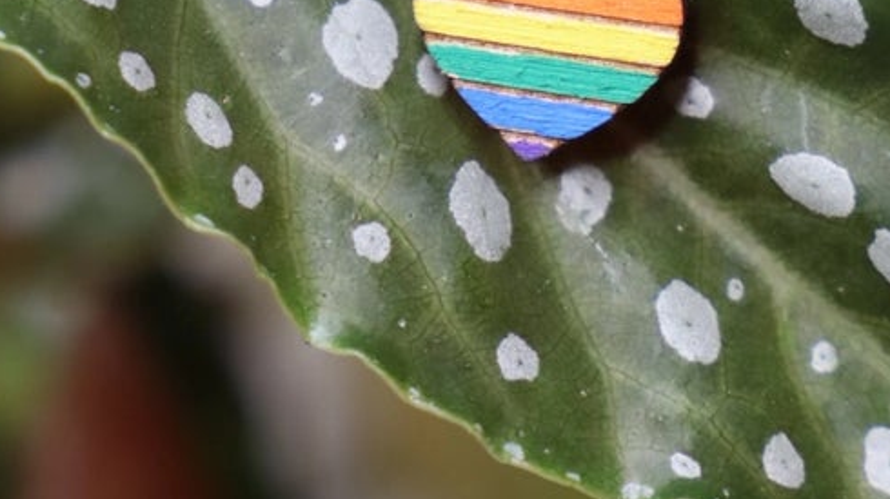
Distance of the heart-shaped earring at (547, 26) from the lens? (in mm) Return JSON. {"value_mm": 168}
